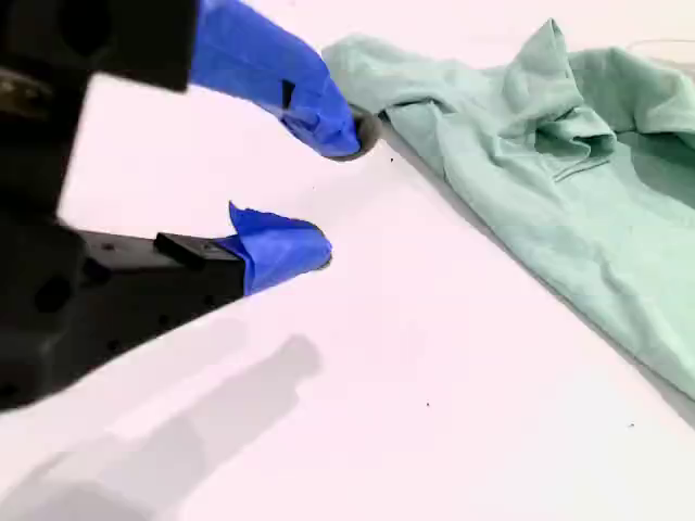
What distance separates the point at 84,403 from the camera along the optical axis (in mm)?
134

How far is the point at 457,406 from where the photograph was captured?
0.13 meters

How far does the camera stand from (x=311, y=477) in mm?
113

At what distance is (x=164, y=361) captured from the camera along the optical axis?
14.3 centimetres

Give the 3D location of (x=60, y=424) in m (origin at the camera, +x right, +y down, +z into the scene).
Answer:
(-0.084, 0.051, 0.129)

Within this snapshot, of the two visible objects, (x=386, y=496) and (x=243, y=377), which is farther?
(x=243, y=377)

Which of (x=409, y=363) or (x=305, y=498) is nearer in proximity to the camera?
(x=305, y=498)

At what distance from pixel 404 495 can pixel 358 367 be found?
1.57 inches

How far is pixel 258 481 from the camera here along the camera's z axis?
11.3cm

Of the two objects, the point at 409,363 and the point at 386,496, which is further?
the point at 409,363

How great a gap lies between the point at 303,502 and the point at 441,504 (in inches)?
1.22

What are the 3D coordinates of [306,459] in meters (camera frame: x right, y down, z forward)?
(-0.016, 0.056, 0.116)

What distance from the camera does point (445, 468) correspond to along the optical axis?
0.11 metres

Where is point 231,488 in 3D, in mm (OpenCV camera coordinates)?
(-33, 62, 112)

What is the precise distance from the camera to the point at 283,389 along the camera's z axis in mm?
133

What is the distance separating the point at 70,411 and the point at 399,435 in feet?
0.30

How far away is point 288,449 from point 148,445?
0.120ft

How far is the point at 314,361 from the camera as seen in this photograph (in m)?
0.14

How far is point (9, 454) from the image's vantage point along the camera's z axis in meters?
0.12

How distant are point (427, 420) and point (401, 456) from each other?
0.50 inches

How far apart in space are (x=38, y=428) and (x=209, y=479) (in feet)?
0.17
